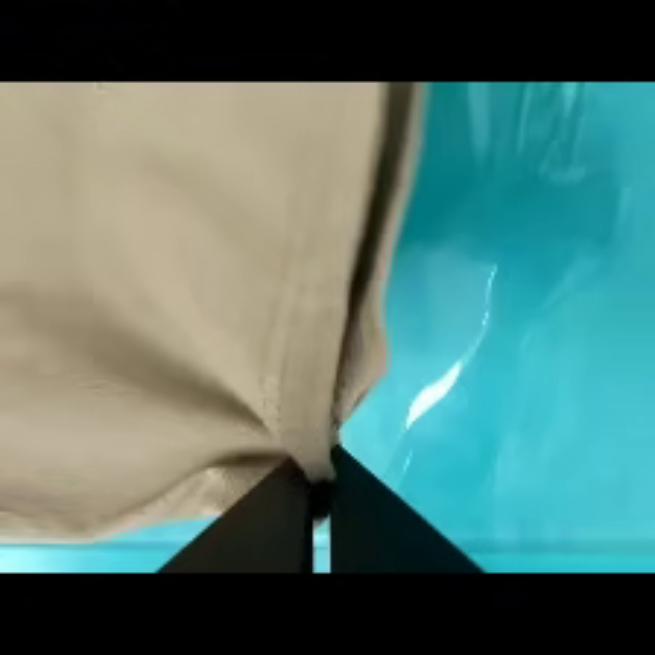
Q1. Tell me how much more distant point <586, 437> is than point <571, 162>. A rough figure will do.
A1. Depth difference is 4 cm.

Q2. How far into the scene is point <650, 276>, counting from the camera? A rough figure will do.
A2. Somewhere near 23 cm.

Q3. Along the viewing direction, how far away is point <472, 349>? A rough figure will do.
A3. Its depth is about 26 cm.

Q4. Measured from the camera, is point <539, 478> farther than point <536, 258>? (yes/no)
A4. yes

